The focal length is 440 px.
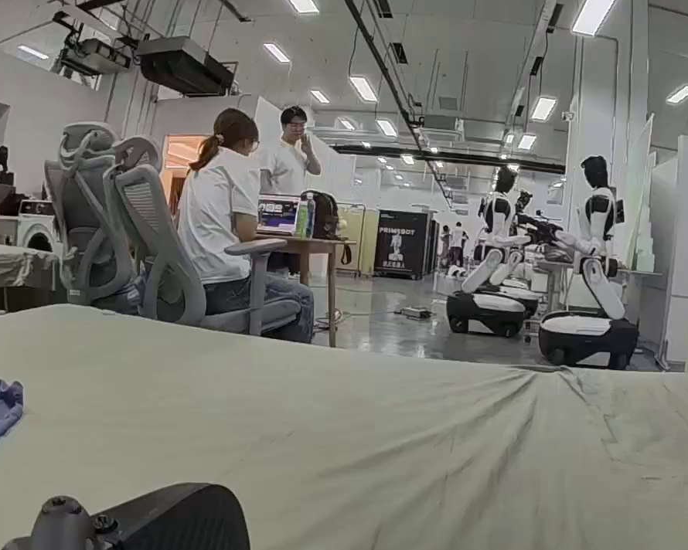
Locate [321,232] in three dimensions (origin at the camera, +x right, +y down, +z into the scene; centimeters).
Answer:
(-12.4, -21.7, 233.1)

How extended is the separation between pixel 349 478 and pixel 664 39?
7695 millimetres

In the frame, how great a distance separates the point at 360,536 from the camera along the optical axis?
390mm

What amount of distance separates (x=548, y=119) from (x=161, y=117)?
22.955 feet

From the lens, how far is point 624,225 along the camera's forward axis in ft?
10.11

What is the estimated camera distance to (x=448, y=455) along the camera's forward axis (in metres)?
0.57

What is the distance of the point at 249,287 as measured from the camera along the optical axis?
1668 millimetres

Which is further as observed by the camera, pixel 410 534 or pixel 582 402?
pixel 582 402

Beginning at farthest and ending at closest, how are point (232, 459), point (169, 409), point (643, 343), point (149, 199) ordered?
point (643, 343)
point (149, 199)
point (169, 409)
point (232, 459)

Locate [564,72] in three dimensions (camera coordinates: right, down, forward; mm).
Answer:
(3413, -3412, 6092)

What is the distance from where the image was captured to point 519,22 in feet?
19.74

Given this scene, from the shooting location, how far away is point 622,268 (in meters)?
2.80

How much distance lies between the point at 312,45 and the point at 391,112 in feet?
6.68

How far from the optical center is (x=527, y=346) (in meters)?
3.36

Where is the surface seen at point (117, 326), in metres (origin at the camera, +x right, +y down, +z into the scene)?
(-0.665, 0.140, 1.195)

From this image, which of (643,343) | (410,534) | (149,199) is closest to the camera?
(410,534)

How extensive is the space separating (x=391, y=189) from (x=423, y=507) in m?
7.90

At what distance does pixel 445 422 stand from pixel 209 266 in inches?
44.61

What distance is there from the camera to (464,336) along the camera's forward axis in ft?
12.33

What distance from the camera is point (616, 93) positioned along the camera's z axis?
5.01 metres

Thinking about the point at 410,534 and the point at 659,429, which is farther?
the point at 659,429

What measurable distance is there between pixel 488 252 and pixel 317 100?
20.116 feet

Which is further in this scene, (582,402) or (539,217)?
(539,217)
